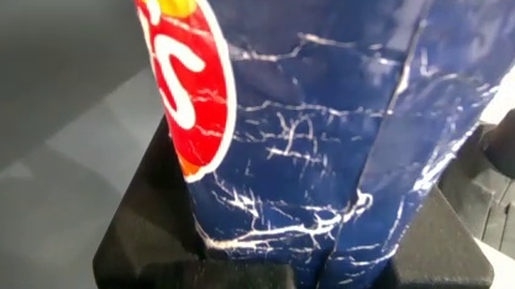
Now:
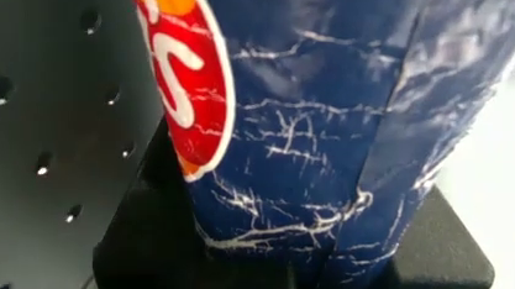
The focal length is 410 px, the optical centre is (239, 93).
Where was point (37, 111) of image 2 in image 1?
out of view
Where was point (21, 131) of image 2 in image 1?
out of view
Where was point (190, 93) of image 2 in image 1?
on the gripper
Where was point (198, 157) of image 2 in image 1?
on the gripper
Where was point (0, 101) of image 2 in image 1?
out of view
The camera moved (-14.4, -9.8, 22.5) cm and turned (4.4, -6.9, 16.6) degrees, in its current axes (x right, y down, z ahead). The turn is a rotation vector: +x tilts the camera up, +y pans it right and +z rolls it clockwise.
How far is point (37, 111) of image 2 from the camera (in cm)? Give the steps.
In image 1: out of view, so can't triangulate
Depth by eye ≈ 8.9 cm
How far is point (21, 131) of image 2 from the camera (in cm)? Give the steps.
In image 1: out of view, so can't triangulate
Depth by eye ≈ 8.6 cm
